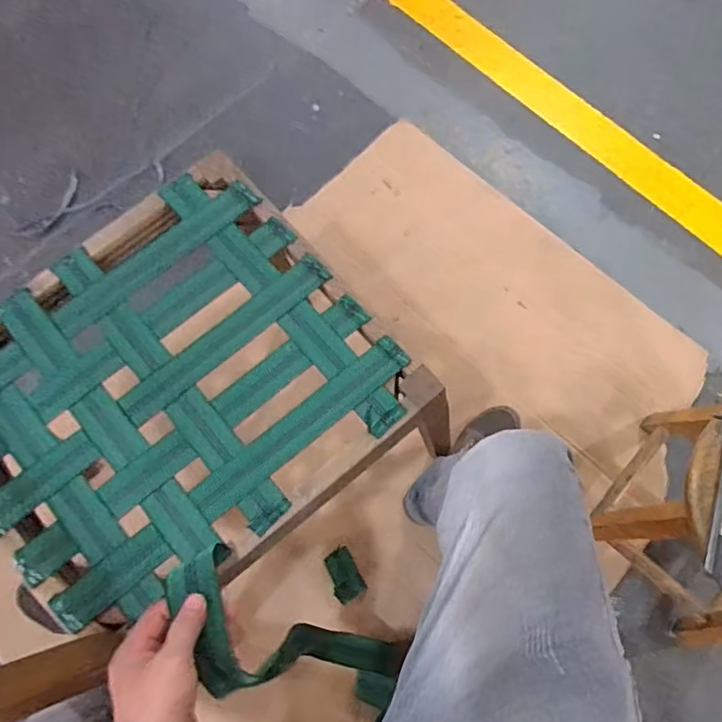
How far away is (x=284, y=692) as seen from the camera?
36.70 inches

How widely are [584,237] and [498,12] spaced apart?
0.70 meters

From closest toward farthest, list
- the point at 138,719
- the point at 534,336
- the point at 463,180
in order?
1. the point at 138,719
2. the point at 534,336
3. the point at 463,180

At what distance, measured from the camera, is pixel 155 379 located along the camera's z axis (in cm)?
69.0

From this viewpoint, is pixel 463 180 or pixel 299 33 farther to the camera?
pixel 299 33

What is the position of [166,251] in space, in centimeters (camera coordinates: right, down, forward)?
(-23.3, -13.5, 75.1)

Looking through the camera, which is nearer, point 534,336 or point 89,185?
point 534,336

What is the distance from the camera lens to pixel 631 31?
1356 mm

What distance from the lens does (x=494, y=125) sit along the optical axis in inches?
50.97

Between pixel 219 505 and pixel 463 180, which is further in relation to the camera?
pixel 463 180

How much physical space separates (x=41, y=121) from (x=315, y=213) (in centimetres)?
65.3

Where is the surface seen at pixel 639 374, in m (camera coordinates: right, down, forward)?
(0.558, 0.027, 1.014)

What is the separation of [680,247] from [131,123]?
1288 millimetres

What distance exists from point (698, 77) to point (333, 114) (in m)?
0.92

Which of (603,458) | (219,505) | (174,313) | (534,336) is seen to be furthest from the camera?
(534,336)

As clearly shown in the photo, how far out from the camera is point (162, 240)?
76.0 centimetres

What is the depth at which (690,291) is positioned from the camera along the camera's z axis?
109.9 centimetres

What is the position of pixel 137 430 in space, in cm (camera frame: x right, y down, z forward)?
(-24.2, 7.9, 67.1)

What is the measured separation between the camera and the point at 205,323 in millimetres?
711

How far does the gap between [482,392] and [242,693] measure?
0.66 metres

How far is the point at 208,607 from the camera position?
56.0 cm

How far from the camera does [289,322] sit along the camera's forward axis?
2.273 feet

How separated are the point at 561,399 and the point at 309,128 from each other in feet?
2.81
